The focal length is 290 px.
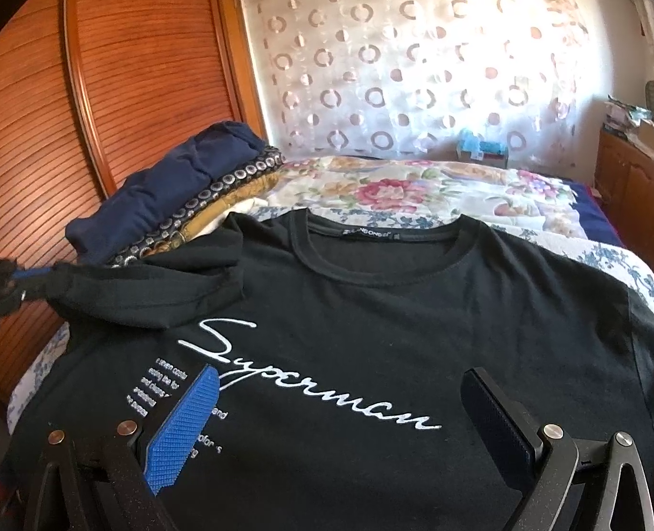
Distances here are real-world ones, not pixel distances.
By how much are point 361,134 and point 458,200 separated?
1.23 m

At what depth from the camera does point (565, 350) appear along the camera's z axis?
0.14 meters

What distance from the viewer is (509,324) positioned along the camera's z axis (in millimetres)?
173

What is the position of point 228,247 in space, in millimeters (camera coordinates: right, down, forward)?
(-105, -20, 302)

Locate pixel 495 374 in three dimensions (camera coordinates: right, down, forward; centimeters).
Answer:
(10.2, 6.5, 14.8)

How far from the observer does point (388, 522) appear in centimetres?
9.5

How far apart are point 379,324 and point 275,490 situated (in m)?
0.13

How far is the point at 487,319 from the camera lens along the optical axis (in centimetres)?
18.2

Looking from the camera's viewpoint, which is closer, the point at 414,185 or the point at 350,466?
the point at 350,466

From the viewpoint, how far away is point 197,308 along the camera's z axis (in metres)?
0.24

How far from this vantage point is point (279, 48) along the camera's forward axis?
1.68 meters

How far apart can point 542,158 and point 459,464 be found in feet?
6.73

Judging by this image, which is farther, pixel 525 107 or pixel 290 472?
pixel 525 107

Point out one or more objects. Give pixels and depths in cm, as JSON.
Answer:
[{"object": "wooden wardrobe door", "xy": [133, 85], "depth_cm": 66.4}, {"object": "black T-shirt", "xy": [395, 328], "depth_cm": 19.4}]

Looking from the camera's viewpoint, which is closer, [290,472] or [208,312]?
[290,472]

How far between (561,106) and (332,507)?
212.3cm

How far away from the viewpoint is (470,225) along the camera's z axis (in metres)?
0.26

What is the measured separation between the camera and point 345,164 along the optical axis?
1.31 m
